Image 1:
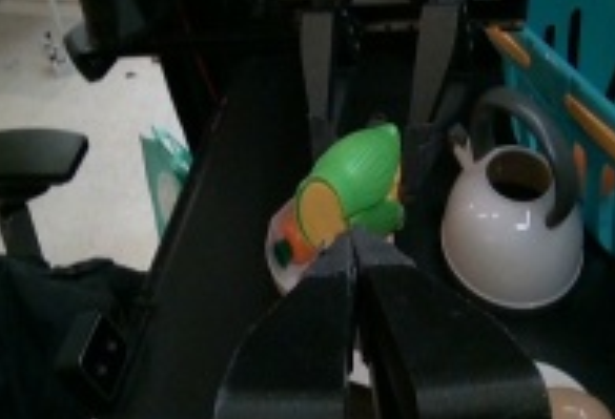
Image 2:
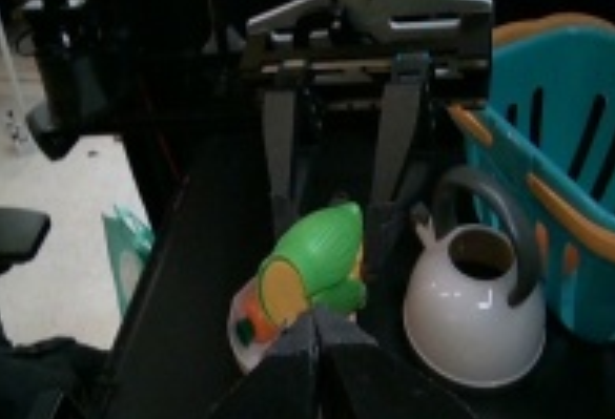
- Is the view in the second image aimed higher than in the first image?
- yes
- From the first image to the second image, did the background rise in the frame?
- no
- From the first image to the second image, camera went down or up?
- up
